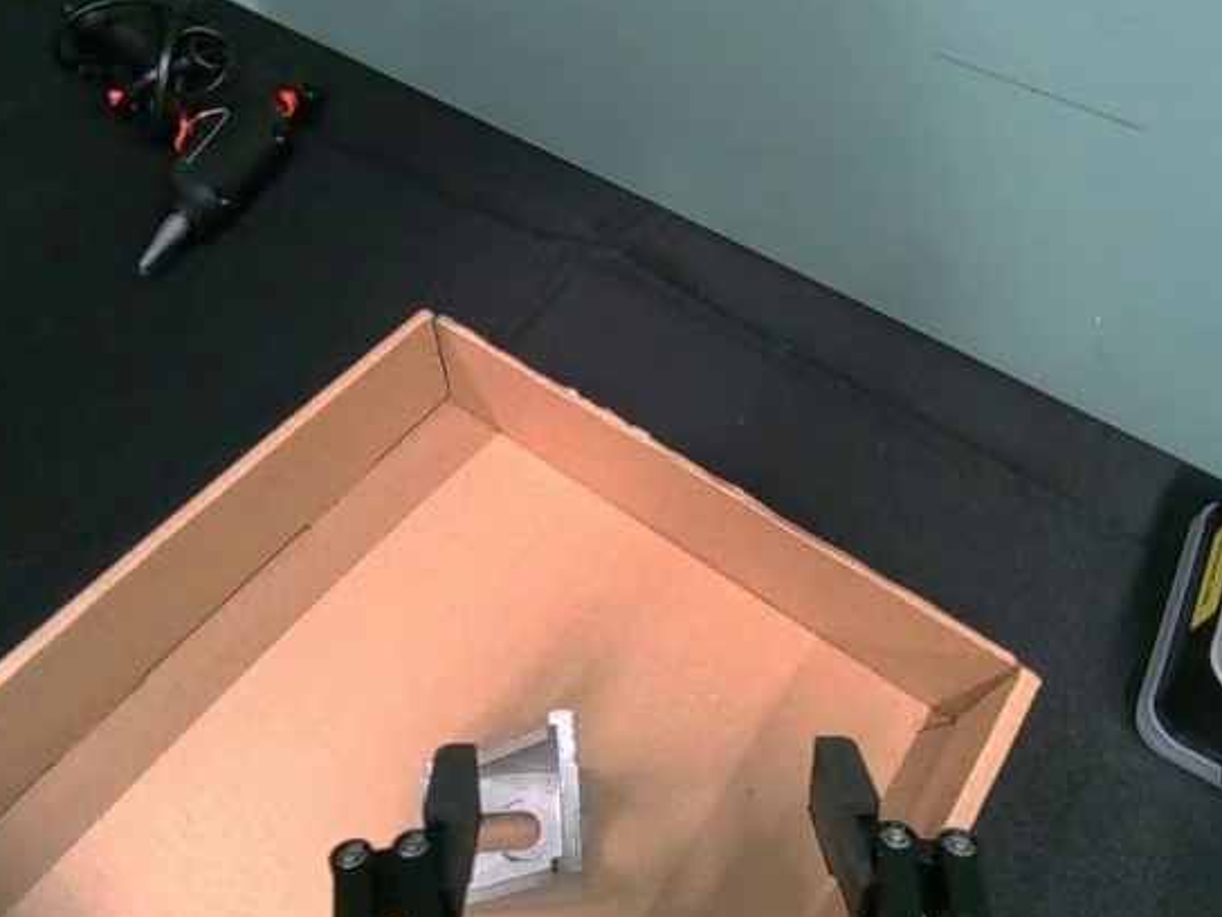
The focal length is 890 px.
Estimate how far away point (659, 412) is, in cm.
30.8
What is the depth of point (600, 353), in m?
0.32
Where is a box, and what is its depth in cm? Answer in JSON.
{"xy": [454, 551], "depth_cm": 27.3}
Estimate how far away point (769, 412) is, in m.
0.31
